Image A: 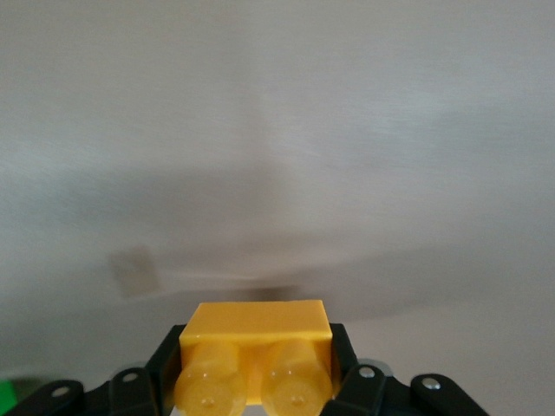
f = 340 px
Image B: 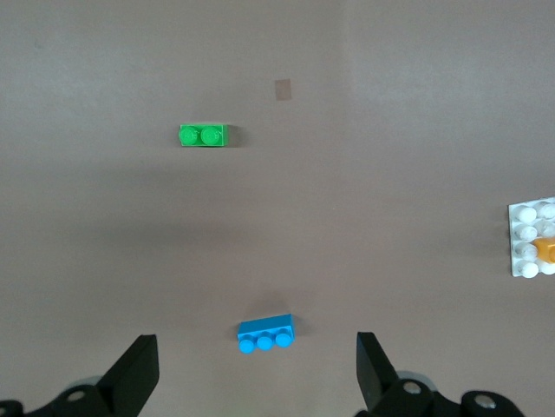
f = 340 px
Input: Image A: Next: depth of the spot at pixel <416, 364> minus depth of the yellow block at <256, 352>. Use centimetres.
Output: 8.2 centimeters
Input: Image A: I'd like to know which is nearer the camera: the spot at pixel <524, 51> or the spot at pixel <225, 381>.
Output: the spot at pixel <225, 381>
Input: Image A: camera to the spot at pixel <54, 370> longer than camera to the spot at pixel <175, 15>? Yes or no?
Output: yes
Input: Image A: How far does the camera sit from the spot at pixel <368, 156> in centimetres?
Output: 19.2 centimeters
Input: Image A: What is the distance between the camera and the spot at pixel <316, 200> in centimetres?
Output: 19.4 centimeters
